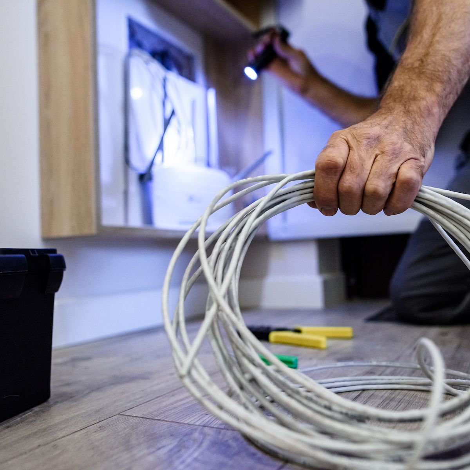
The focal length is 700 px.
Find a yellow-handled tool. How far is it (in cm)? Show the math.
Position in the image: (326, 331)
Edge pixels: (293, 328), (352, 333)
Size in the image = sqrt((352 - 293)**2 + (333 - 328)**2) = 59 px
Real size ~ 10.8 cm
Distance = focal length * real size / size in the image = 700 * 10.8 / 59 = 128.1 cm
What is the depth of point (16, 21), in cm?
130.1
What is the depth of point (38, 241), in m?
1.321
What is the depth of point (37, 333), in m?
0.929
